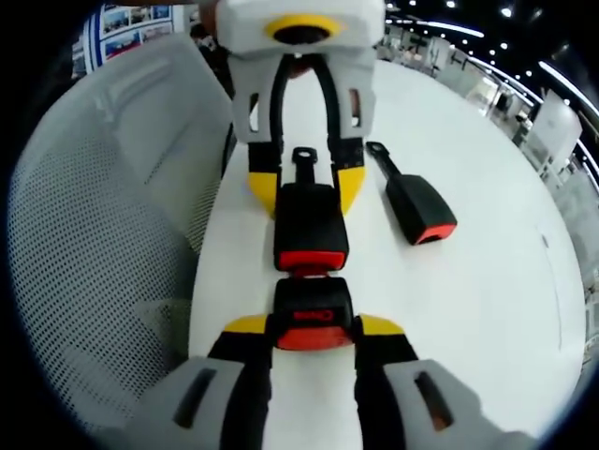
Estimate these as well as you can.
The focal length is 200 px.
[request] Is the spot at 307,301 out past 27 cm from the camera? True or false?
[reply] false
[request] What's the z-distance of the spot at 328,178 from the camera in cm?
[reply] around 20.3 cm
[request] Please determine how far apart the spot at 307,301 and the spot at 203,308 are. [cm]
[reply] around 8.1 cm
[request] What depth does the camera see the spot at 335,260 at in cm?
[reply] around 13.3 cm
[request] Along the viewing direction, how far away is the spot at 198,314 in cm?
[reply] around 12.4 cm
[request] depth check: the spot at 420,255 beyond the spot at 203,308? True or false?
[reply] true
